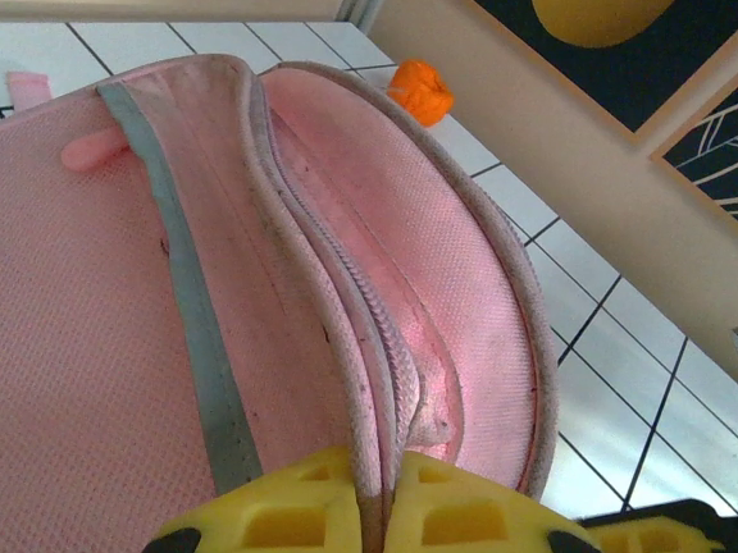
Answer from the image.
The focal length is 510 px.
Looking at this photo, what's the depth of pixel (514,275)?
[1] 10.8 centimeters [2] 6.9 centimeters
[1] 10.8 centimeters
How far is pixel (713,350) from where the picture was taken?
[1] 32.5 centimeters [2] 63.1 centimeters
[2] 63.1 centimeters
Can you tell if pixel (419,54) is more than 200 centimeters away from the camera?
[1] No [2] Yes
[1] No
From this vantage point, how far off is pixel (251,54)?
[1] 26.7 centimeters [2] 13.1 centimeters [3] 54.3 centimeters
[3] 54.3 centimeters
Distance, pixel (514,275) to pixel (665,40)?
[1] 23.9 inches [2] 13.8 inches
[1] 23.9 inches
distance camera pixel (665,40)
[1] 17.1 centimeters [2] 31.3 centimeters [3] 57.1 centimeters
[3] 57.1 centimeters
